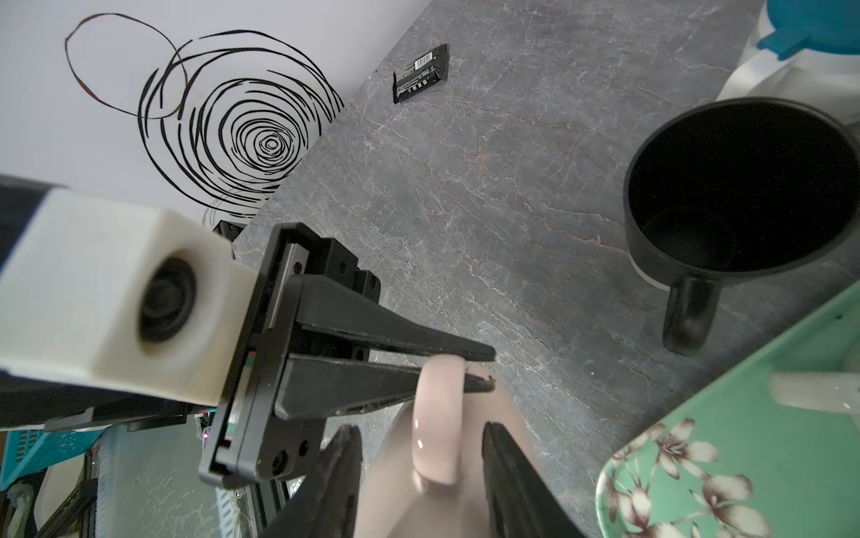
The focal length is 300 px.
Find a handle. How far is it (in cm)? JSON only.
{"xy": [694, 294], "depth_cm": 15.5}
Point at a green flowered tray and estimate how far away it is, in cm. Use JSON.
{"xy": [745, 466], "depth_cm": 18.8}
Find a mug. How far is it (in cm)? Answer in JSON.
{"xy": [741, 182], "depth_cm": 18.8}
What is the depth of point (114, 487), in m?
0.563
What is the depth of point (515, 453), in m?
0.076
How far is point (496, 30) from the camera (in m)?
0.374
